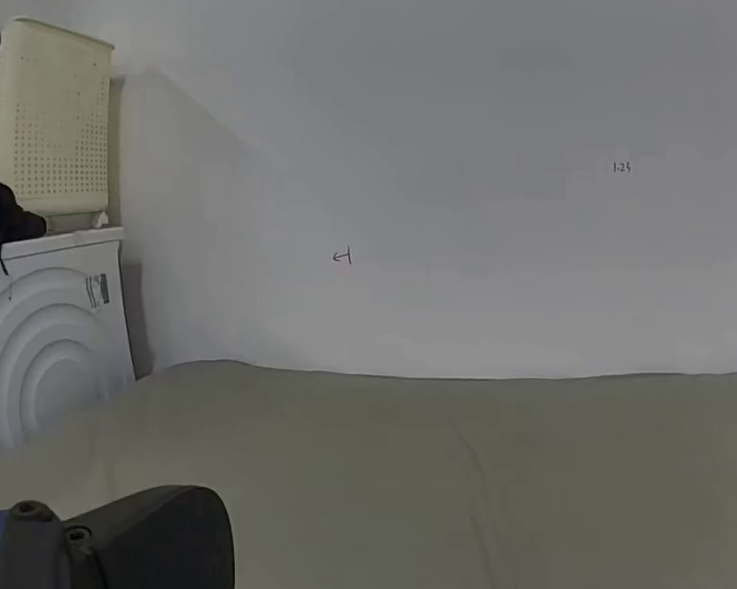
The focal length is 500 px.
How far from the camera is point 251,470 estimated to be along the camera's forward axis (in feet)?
2.37

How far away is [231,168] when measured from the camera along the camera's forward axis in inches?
49.13

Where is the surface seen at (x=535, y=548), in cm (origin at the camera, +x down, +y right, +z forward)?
(28.2, 16.5, 48.7)

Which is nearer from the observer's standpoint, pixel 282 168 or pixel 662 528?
pixel 662 528

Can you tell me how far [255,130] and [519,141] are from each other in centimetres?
64.3

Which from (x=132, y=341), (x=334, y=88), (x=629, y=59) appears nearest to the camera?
(x=629, y=59)

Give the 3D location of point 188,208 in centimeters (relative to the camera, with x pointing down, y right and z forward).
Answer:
(-21.6, -48.9, 130.5)

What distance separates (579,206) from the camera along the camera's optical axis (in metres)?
1.01

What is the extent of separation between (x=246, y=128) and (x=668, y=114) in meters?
1.01

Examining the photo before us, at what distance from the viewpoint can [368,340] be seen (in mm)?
1208

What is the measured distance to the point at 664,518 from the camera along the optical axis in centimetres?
48.4

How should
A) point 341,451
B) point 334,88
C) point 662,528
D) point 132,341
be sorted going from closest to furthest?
point 662,528
point 341,451
point 334,88
point 132,341

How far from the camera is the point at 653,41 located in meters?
0.89

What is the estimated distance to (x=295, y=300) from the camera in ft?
4.10

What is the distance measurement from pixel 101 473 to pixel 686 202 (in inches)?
48.51

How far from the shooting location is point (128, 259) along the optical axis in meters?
1.40

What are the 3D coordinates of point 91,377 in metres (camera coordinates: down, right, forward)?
(0.201, -0.686, 1.134)

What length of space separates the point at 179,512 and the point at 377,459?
68.9 cm

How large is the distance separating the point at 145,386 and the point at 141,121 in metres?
0.72

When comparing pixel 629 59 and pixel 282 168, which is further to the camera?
pixel 282 168

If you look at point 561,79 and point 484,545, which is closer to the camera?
point 484,545

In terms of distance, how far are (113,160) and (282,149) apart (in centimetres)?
58.0

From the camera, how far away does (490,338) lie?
1.12 m
